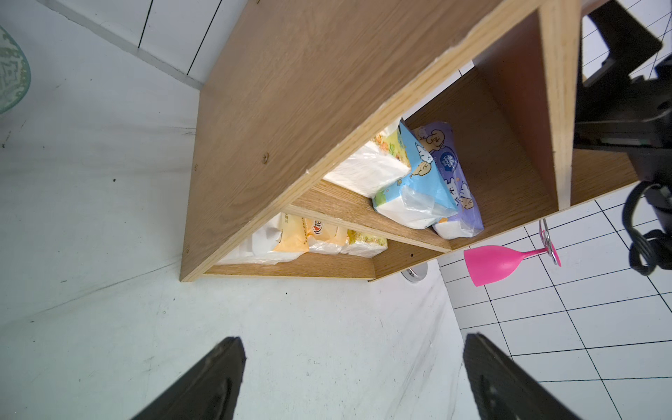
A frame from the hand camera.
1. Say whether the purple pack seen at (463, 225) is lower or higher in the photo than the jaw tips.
higher
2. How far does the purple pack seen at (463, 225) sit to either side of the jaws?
right 14.3 cm
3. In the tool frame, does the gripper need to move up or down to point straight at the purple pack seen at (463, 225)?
down
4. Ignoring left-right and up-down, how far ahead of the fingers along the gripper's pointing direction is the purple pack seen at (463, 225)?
~19.0 cm
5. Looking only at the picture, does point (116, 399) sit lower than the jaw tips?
yes
